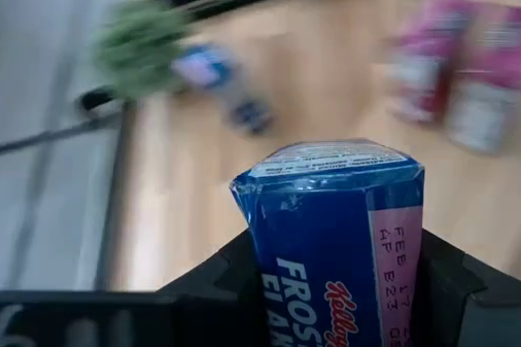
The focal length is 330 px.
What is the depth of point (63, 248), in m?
1.528
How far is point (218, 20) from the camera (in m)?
0.599
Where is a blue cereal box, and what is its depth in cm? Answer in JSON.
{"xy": [328, 197], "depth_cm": 6.3}
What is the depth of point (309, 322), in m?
0.071
